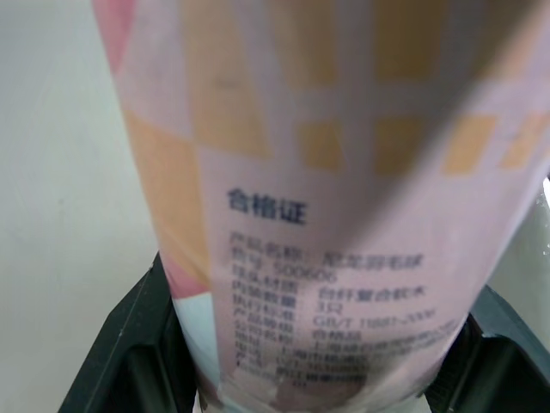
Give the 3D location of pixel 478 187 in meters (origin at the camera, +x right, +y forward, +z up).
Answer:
(0.027, 0.045, 0.003)

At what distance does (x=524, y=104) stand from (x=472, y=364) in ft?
0.154

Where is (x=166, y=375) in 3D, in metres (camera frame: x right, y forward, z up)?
(-0.020, 0.061, -0.031)

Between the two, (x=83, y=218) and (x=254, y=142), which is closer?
(x=254, y=142)

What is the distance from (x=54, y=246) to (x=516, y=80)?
0.137m

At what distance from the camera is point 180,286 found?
2.27 inches

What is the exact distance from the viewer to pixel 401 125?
1.57 inches

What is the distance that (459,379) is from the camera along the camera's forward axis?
63 mm

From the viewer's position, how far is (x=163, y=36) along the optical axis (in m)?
0.041

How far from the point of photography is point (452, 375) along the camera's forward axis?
64mm

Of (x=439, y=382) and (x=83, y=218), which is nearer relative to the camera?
(x=439, y=382)

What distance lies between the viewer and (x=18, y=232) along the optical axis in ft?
0.388

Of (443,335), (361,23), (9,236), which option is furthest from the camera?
(9,236)

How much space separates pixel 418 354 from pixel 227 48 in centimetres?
5.5

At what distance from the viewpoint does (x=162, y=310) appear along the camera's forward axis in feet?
0.207

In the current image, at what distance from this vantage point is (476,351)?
6.0 centimetres

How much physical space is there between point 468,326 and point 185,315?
5.2 cm

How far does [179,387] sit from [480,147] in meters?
0.066

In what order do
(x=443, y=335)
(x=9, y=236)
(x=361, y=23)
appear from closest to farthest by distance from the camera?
(x=361, y=23) < (x=443, y=335) < (x=9, y=236)

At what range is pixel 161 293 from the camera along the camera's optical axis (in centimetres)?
6.7

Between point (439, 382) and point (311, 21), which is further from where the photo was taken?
point (439, 382)

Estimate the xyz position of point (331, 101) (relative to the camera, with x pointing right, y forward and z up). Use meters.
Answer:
(0.006, 0.039, 0.012)

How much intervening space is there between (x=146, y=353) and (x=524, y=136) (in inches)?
2.64
